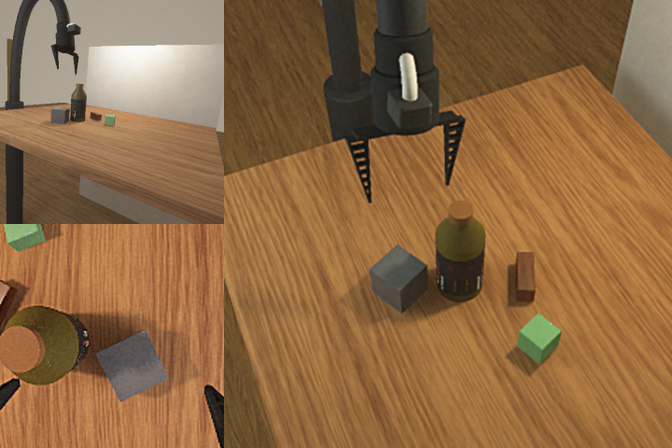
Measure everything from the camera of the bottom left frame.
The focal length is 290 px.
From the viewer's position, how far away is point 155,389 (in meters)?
0.335

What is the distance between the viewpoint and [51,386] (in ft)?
1.107

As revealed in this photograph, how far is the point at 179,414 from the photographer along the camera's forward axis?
0.335 metres

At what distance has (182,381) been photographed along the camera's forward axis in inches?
13.17
